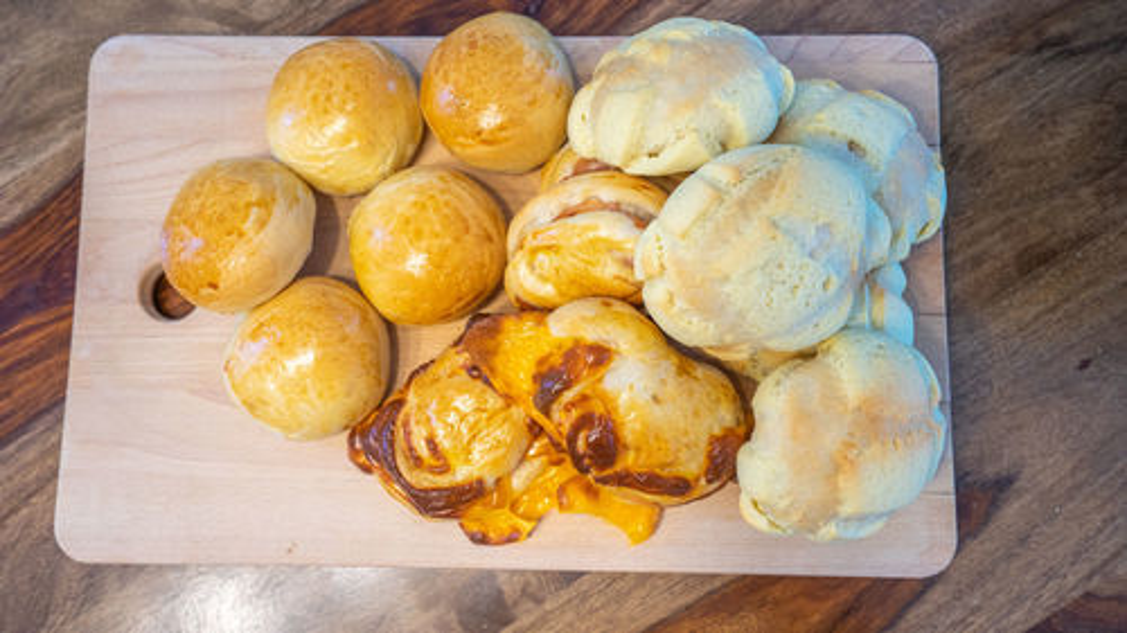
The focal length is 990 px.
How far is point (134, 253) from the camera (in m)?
0.522
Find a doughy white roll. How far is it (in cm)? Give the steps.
Location: (679, 97)
Edge pixels: (569, 129), (785, 68)
Size in the image = √((785 − 569)² + (129 − 68)²) = 224 px
Real size ≈ 9.9 cm
Depth = focal length × real size ÷ size in the image = 990 × 9.9 ÷ 224 = 43.8 cm
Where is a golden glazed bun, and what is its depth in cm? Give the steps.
Location: (616, 397)
Edge pixels: (483, 321), (731, 465)
Size in the image = √((731 − 483)² + (465 − 321)²) = 287 px
Real size ≈ 12.7 cm
Depth = focal length × real size ÷ size in the image = 990 × 12.7 ÷ 287 = 43.8 cm
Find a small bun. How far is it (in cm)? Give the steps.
Location: (760, 251)
Edge pixels: (643, 293), (877, 208)
Size in the image = √((877 − 643)² + (293 − 208)²) = 249 px
Real size ≈ 10.0 cm
Depth = focal length × real size ÷ size in the image = 990 × 10.0 ÷ 249 = 39.8 cm
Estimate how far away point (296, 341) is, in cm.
47.2
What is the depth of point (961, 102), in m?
0.554
